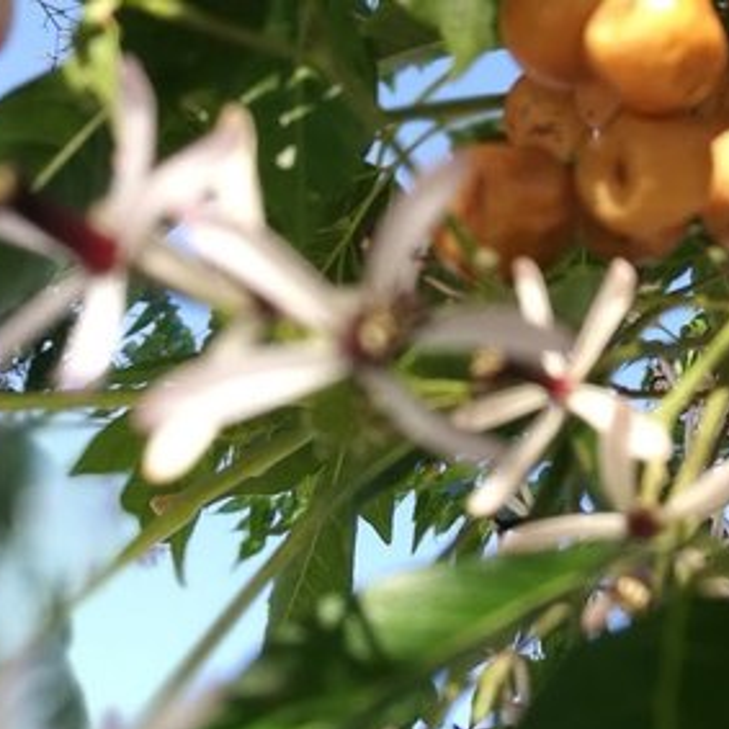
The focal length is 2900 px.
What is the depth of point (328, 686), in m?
0.156
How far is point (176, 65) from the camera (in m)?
0.193
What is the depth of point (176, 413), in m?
0.152
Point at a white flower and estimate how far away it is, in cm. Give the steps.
Location: (331, 333)
Opposite edges: (135, 410), (506, 312)
Apparent size = √((506 - 135)² + (410 - 312)²) = 384 px
Physical size ≈ 2.1 cm
Depth = focal length × physical size / apparent size = 2900 × 2.1 / 384 = 15.9 cm
